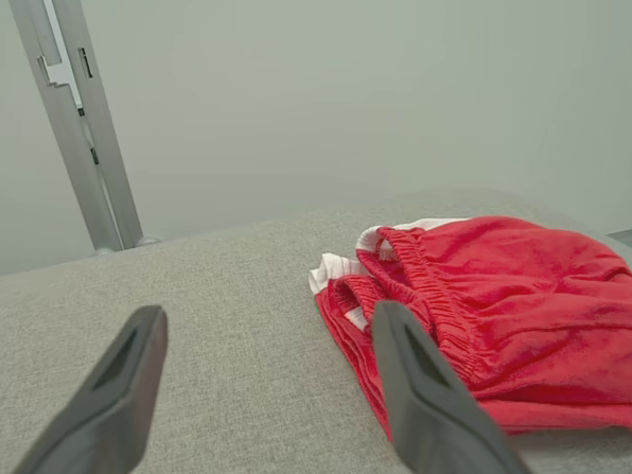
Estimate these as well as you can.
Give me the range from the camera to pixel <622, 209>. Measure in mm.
982 millimeters.
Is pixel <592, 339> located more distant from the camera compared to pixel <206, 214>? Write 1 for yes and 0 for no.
0
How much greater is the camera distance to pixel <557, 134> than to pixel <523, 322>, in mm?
640 millimeters.
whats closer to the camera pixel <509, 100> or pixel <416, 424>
Pixel <416, 424>.
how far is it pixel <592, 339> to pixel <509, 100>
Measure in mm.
665 millimeters.
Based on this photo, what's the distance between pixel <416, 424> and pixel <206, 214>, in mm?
709 millimeters.
